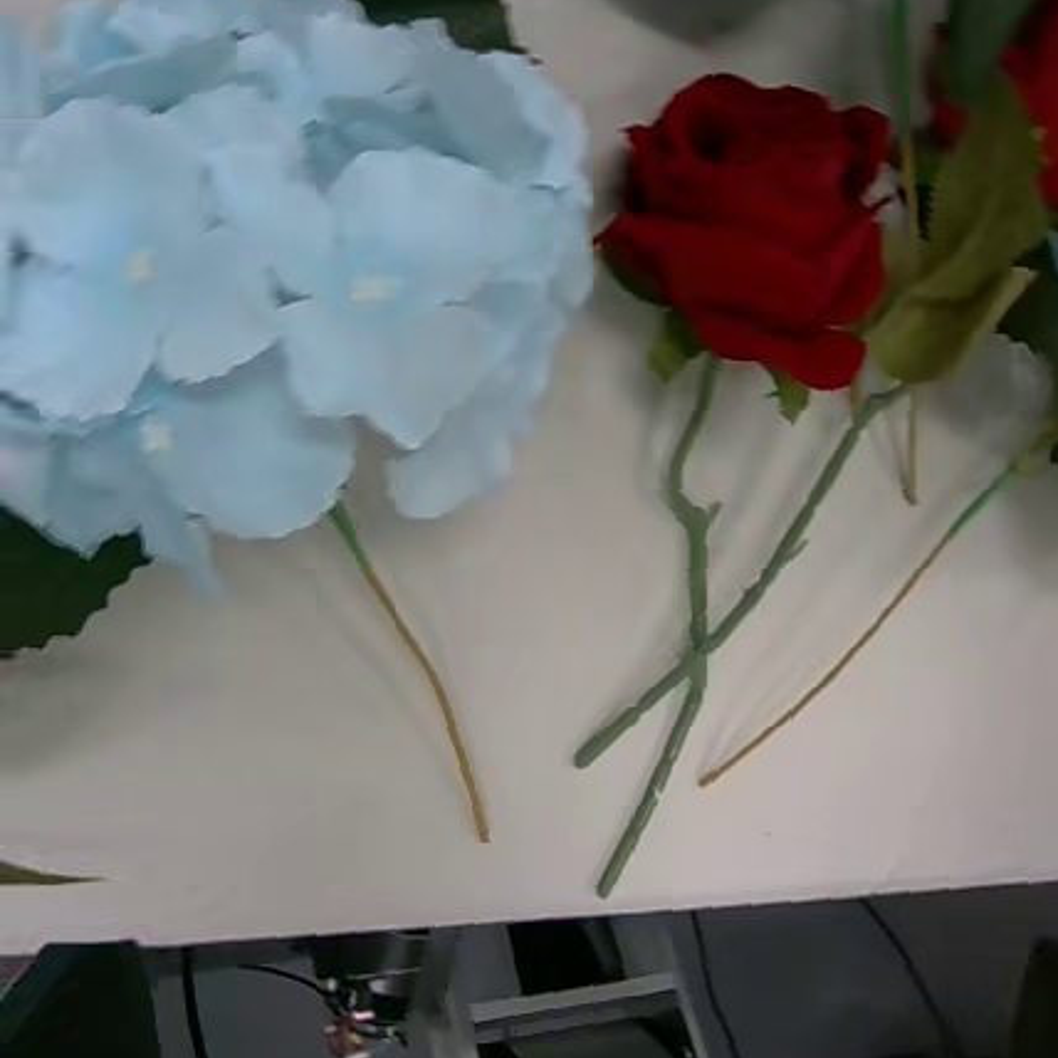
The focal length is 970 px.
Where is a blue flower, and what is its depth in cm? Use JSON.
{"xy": [275, 245], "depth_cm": 16.6}
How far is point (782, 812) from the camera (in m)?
0.42
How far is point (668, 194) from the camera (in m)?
0.25
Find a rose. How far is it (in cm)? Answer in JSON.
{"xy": [755, 221], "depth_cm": 24.4}
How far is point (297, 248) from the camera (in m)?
0.17
